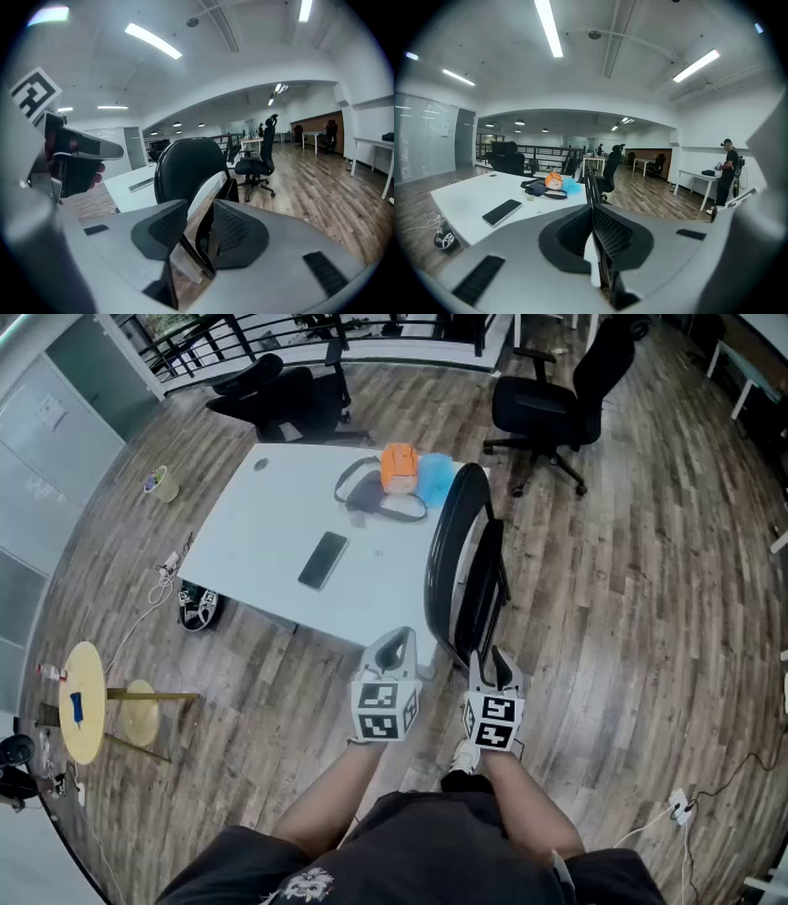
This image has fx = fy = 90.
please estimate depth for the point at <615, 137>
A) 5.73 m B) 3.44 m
A)
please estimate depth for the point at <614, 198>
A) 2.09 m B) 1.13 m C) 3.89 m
A)
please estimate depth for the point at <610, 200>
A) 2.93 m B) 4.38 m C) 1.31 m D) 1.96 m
D)
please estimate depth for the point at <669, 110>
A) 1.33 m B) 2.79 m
B)
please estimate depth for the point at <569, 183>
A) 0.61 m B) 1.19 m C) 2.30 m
A)
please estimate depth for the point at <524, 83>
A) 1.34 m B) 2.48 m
B)
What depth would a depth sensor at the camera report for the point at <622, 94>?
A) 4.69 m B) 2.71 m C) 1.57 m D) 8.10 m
B)
